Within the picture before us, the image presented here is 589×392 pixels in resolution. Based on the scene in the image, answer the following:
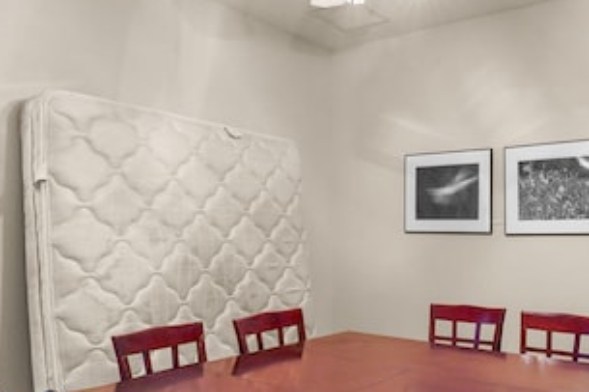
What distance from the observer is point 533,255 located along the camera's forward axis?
3.12 meters

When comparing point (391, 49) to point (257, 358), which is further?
point (391, 49)

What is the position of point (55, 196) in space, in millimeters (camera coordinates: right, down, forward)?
(-949, 10, 2578)

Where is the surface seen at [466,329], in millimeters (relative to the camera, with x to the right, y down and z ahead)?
(1066, 825, 3419)

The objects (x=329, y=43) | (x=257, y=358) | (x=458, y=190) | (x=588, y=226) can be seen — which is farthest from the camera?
(x=329, y=43)

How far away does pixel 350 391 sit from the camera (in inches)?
70.2

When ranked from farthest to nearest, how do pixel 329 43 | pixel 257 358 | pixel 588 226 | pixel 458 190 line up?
pixel 329 43 > pixel 458 190 > pixel 588 226 > pixel 257 358

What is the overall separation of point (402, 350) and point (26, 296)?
1.62 m

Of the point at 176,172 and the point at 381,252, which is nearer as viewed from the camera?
the point at 176,172

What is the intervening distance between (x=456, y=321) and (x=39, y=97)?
207 cm

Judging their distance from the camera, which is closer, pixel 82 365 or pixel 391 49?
pixel 82 365

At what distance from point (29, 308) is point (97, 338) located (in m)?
0.29

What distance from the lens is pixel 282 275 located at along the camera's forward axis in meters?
3.53

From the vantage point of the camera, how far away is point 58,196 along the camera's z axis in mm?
2585

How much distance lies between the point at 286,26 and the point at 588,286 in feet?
8.00

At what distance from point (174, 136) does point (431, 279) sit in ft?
5.71

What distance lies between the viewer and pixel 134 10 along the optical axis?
10.4 ft

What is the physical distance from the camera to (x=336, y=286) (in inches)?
162

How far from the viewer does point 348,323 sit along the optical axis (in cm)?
401

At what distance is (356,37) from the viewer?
4025 mm

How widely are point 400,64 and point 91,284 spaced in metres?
2.35

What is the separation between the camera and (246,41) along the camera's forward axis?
12.1 ft

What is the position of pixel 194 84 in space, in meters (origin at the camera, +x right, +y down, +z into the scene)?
(-0.53, -0.61, 3.41)
